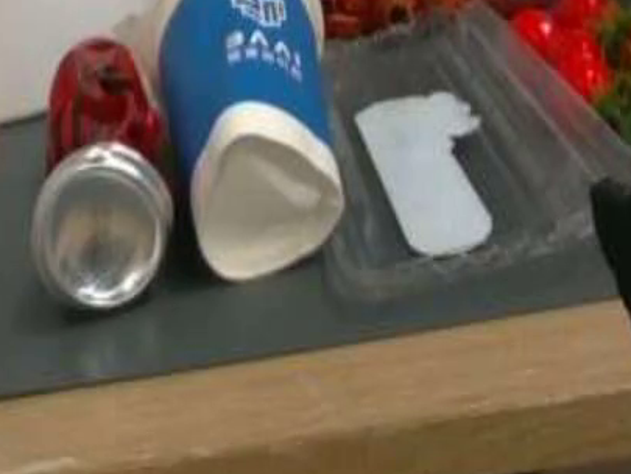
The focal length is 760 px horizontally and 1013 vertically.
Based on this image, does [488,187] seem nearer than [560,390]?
No

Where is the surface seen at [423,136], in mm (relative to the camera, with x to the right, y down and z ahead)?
(49, -36, 376)

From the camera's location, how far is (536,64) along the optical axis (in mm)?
361

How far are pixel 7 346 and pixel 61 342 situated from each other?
0.024 m

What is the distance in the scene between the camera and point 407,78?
16.73 inches

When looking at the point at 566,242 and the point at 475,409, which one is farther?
the point at 566,242

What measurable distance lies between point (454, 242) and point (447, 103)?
0.335 ft

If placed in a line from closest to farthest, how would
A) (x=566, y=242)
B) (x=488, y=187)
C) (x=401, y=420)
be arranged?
(x=401, y=420)
(x=566, y=242)
(x=488, y=187)

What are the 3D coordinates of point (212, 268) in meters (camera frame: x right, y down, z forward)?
(-0.044, 0.010, 0.315)

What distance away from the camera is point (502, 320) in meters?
0.281

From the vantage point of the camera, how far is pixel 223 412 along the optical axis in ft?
0.849

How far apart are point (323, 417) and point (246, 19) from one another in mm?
133

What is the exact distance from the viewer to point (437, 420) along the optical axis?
0.815 ft

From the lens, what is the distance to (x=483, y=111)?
383 mm

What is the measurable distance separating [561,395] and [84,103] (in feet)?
0.740

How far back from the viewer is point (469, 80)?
0.408 meters

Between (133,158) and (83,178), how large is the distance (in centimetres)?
1.9

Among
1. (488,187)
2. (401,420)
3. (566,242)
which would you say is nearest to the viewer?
(401,420)

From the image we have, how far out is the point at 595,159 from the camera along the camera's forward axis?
307mm

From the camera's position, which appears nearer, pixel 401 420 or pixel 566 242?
pixel 401 420

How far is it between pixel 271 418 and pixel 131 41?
0.193 m

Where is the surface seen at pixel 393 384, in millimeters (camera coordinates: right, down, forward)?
(24, 36, 261)

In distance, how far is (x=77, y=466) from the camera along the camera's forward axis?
24.5cm
